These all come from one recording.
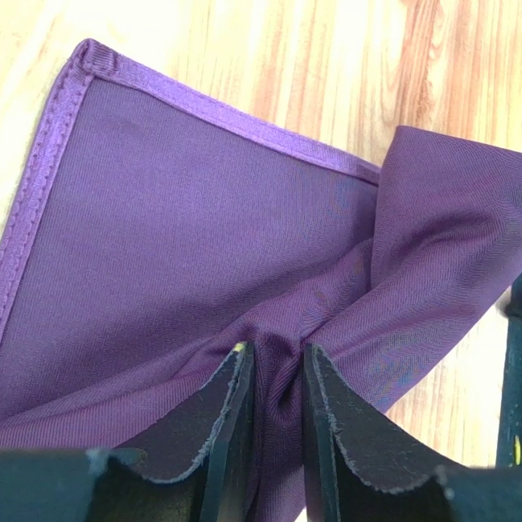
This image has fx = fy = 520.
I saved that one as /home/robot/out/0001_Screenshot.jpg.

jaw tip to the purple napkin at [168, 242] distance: 4.8 cm
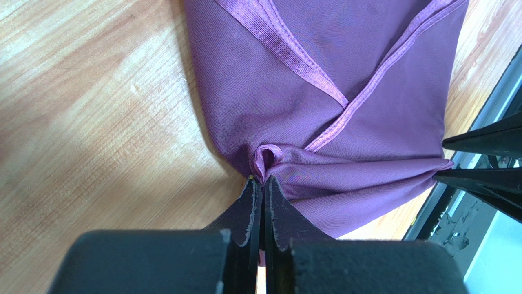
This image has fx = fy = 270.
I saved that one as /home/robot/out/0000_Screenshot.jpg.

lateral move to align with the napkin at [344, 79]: right: 5.4 cm
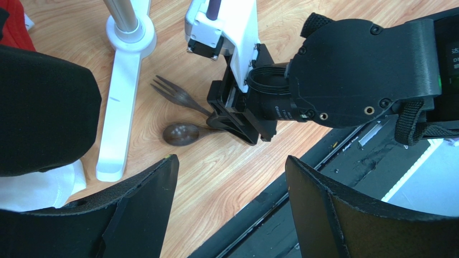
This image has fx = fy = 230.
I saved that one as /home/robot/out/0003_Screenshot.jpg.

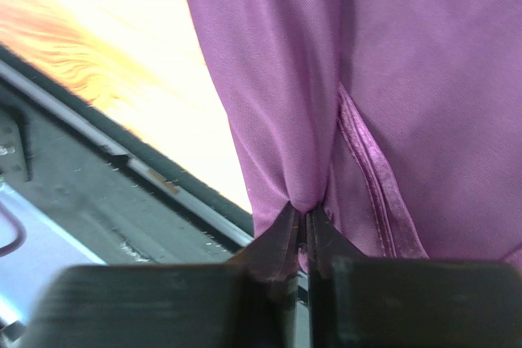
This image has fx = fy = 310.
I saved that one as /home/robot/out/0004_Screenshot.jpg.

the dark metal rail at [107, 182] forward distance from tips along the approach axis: 6.1 cm
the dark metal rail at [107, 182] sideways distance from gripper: left: 14.8 cm
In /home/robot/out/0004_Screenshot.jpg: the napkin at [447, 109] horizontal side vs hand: right
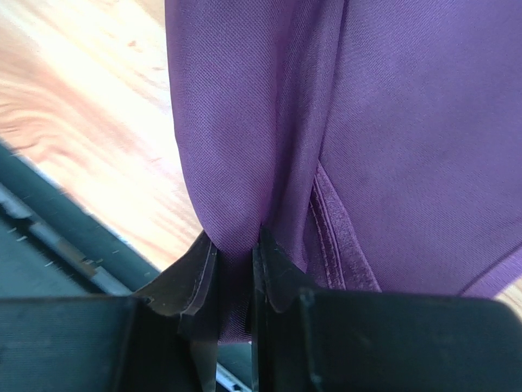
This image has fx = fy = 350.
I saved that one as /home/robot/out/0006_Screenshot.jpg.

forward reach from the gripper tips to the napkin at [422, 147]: 1.5 cm
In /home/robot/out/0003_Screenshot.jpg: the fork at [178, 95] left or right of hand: left
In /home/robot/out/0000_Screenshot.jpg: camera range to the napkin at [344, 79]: 17.9 cm
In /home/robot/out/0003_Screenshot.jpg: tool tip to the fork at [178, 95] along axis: 16.1 cm
